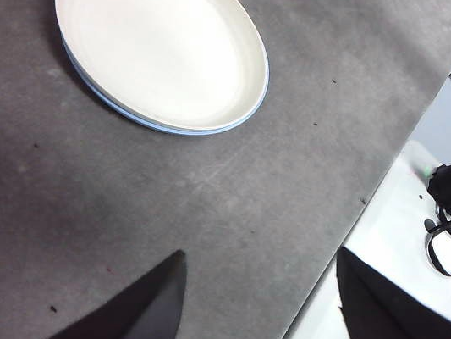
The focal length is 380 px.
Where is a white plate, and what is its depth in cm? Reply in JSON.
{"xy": [157, 35], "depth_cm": 38.8}
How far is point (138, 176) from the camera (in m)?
0.327
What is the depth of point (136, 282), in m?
0.099
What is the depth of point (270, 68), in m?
0.452
